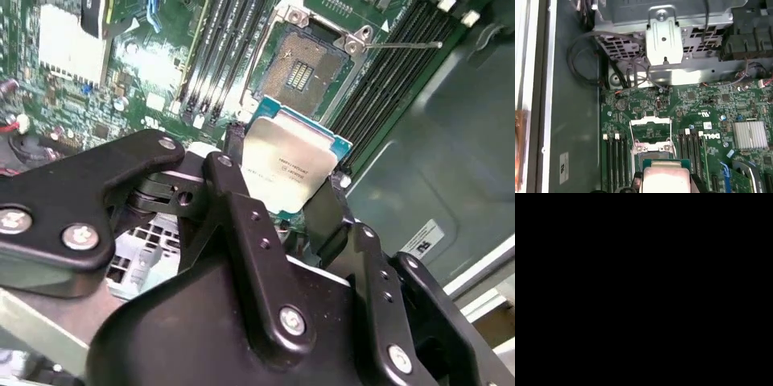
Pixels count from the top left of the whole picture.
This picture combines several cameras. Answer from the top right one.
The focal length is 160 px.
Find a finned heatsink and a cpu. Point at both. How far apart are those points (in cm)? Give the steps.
Finned heatsink: at (750, 134), depth ~ 26.1 cm
Cpu: at (664, 179), depth ~ 15.1 cm
Offset across the image ~ 15.8 cm
Depth offset = 26.1 - 15.1 = 11.0 cm
Total distance = sqrt(offset across the image**2 + depth offset**2) = sqrt(15.8**2 + 11.0**2) = 19.3 cm
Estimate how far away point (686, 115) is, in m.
0.275
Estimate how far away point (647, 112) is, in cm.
27.8
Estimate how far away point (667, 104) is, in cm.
27.8
